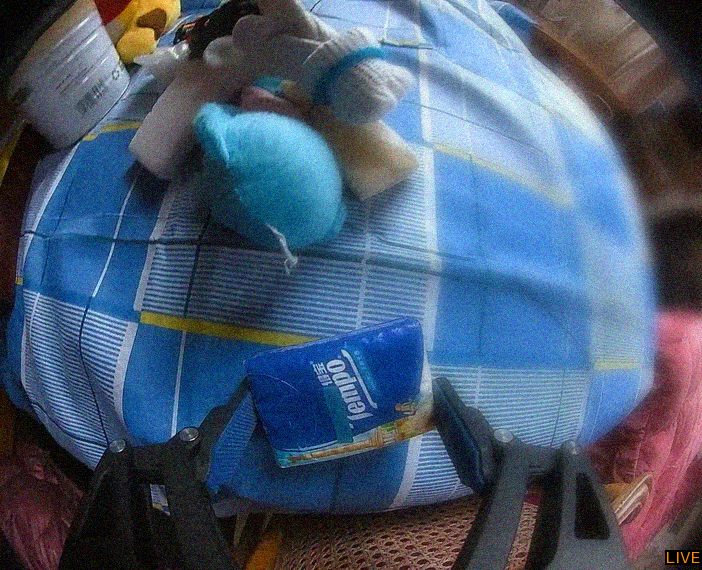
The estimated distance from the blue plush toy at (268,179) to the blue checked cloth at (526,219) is 194 millimetres.
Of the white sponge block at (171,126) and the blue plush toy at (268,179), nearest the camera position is the blue plush toy.
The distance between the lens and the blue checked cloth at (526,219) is 172 millimetres.
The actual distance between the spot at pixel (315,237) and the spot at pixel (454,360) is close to 106 millimetres.
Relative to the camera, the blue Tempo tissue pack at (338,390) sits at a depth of 97 millimetres.
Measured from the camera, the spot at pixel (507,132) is 182 millimetres away.
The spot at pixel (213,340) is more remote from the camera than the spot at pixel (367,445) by 36 millimetres.
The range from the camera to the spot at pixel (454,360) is 150 millimetres.
